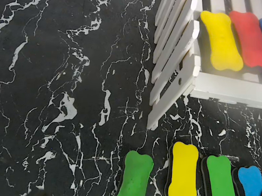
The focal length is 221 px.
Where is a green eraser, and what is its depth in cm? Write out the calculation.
Pixel: (132, 186)
Edge pixels: (122, 182), (146, 188)
Apparent size = sqrt((146 - 122)^2 + (188 - 182)^2) = 25 px
True size ≈ 3.1 cm
Distance from the camera = focal length * true size / apparent size = 221 * 3.1 / 25 = 27.4 cm
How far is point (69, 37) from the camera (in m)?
0.364
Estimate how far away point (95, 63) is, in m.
0.356
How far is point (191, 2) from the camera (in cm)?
22.5
